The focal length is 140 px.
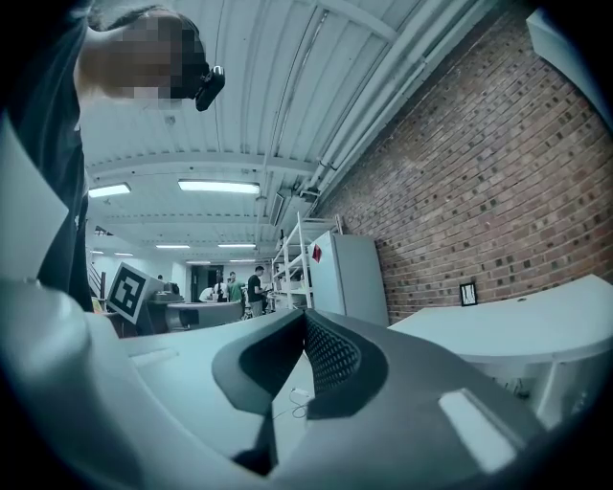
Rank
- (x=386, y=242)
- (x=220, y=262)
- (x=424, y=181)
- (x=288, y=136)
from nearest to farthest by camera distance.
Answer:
(x=424, y=181), (x=386, y=242), (x=288, y=136), (x=220, y=262)

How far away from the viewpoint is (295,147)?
184.8 centimetres

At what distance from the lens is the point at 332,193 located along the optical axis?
2319mm

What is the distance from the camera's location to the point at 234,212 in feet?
10.392

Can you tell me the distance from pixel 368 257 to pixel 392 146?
3.806 feet

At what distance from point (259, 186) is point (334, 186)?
1182mm

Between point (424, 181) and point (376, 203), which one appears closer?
point (424, 181)

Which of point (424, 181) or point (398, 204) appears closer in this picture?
point (424, 181)

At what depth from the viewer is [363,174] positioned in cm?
162.7

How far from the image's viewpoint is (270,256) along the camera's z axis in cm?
425.2

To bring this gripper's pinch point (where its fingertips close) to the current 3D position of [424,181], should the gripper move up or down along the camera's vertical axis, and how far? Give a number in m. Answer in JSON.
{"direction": "up", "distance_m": 0.534}

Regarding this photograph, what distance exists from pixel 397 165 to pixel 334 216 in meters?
1.238

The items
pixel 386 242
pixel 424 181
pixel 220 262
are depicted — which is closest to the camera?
pixel 424 181

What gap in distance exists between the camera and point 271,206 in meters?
3.171

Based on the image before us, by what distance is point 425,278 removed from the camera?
960 mm

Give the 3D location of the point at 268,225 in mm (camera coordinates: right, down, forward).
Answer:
(-1005, -385, 3659)

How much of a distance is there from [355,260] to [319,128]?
167.6cm

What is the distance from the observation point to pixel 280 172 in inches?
89.37

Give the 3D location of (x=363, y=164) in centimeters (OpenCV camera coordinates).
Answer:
(69.4, -94.5, 161.1)

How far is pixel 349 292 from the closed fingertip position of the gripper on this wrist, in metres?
1.153

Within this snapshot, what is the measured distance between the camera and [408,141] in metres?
1.016

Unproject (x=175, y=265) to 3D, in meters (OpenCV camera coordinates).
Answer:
(-4.255, 0.822, 3.688)

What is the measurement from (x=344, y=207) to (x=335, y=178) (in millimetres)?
523

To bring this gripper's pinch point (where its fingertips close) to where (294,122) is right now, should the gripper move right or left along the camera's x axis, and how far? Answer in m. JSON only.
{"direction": "left", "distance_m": 0.151}

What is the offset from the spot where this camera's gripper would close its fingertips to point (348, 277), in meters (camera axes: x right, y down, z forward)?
(0.350, 0.259, 1.072)

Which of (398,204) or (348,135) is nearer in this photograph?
(398,204)

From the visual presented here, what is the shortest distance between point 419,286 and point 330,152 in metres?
1.658
